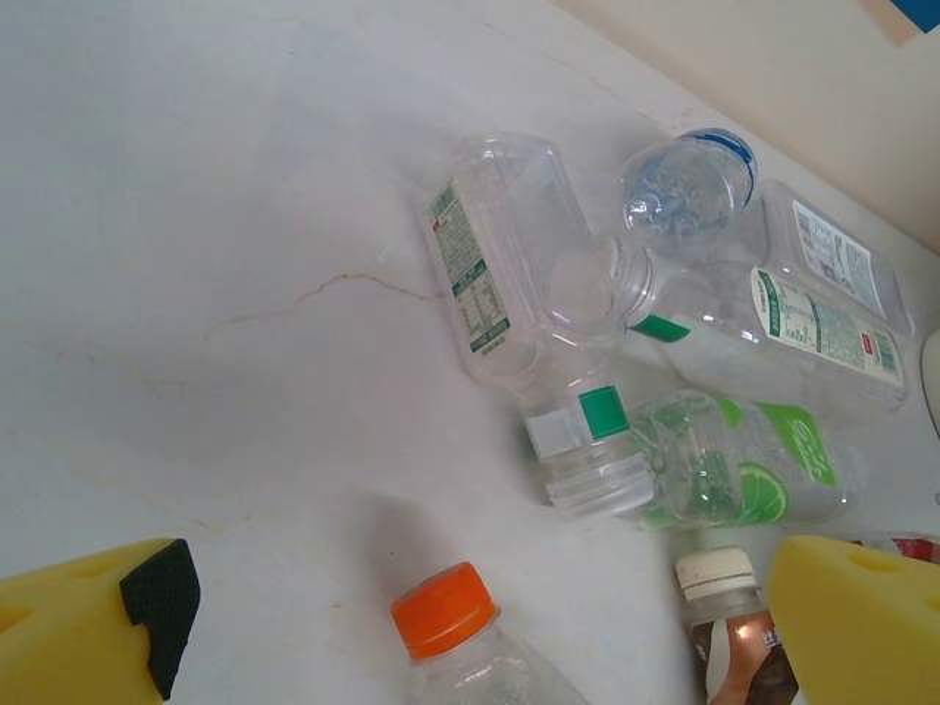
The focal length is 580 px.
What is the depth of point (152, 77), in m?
0.23
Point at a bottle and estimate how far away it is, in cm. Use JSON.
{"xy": [464, 661], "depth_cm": 17.2}
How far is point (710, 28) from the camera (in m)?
0.44
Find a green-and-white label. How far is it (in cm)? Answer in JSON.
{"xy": [478, 301], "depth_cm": 23.4}
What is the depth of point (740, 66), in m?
0.47
